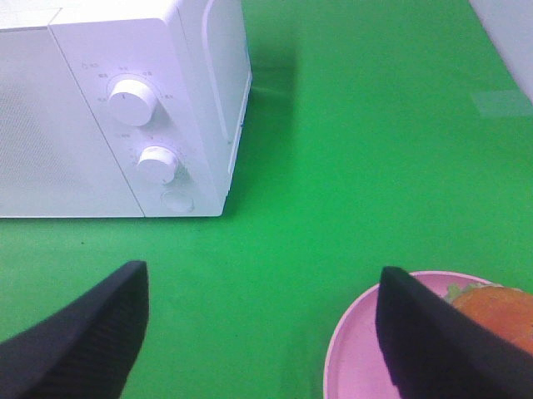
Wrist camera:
forward end effector travel left to the burger at column 500, row 311 (inches) ... 5
the burger at column 500, row 311 L/R of the jaws ... right
Vertical direction from the tool axis to the burger at column 500, row 311 in wrist view ... down
